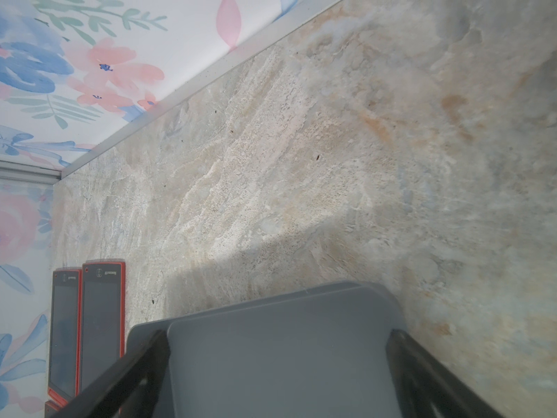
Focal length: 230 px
Input: Which is farther away in this picture, the point at [24, 355] or the point at [93, 191]? Reply in plain English.
Output: Comparing how far the point at [24, 355] and the point at [93, 191] are from the camera, the farther is the point at [24, 355].
Input: Give the 3D distance separating the point at [489, 190] and the point at [495, 301]. [m] Reply in plain English.
Output: Between the point at [489, 190] and the point at [495, 301], the distance is 0.06 m.
Input: What's nearer the camera in this picture, the point at [67, 141] or the point at [209, 140]? Reply in plain English.
Output: The nearer to the camera, of the point at [67, 141] and the point at [209, 140], is the point at [209, 140].
Input: What's the length of the vector from the point at [209, 140] to the point at [24, 355]? [m] Reply in plain English.
Output: The point at [209, 140] and the point at [24, 355] are 0.64 m apart.
